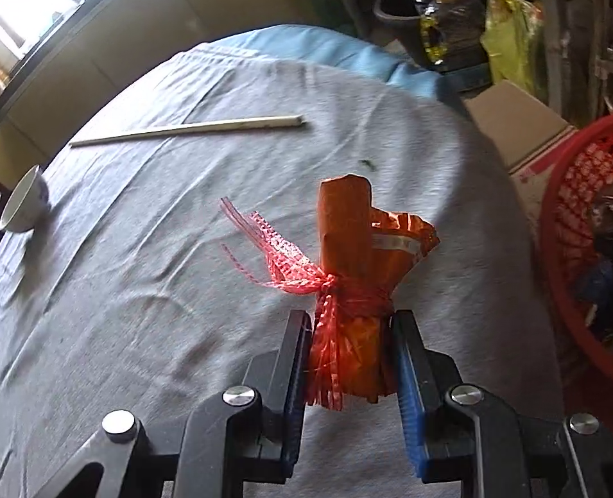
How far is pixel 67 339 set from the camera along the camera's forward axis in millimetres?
338

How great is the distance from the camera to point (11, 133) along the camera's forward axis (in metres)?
1.187

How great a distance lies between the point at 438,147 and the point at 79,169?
1.797 feet

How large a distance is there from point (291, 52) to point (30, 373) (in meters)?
0.467

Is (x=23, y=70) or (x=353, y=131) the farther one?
(x=23, y=70)

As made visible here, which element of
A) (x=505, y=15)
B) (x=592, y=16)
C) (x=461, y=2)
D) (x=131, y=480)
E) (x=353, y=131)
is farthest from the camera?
(x=461, y=2)

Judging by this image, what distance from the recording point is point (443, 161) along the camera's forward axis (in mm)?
215

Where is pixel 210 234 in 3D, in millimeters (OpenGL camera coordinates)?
(-75, 11, -301)

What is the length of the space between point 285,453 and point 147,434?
30 millimetres

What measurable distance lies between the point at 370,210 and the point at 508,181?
14.2 cm

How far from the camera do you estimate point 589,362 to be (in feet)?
0.598

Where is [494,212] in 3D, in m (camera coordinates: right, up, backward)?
(0.102, 0.019, -0.197)

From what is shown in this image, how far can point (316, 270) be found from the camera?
0.398ft

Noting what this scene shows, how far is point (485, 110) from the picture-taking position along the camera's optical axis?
0.450 meters

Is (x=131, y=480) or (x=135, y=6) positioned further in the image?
(x=135, y=6)

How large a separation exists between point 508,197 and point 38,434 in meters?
0.458

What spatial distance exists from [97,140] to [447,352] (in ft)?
1.969

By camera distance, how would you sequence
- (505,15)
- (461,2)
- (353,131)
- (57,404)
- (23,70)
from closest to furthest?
1. (353,131)
2. (57,404)
3. (505,15)
4. (461,2)
5. (23,70)

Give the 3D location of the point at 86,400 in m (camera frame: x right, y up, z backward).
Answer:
(-0.192, -0.132, -0.284)

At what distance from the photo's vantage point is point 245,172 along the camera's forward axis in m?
0.319

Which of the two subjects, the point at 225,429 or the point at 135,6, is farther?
the point at 135,6

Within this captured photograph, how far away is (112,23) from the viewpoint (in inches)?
45.50

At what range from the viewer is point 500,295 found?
7.00 inches
